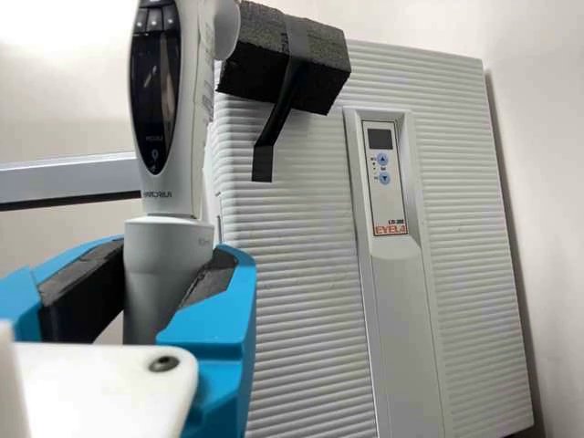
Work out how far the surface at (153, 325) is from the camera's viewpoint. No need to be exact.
11cm from the camera.

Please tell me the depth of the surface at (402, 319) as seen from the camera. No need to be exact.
I'd say 37cm.

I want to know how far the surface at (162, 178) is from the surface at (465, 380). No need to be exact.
roughly 38cm

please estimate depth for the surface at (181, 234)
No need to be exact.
The surface at (181, 234) sits about 11cm away.

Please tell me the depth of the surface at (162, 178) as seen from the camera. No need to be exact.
Approximately 12cm.

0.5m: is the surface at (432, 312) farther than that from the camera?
No

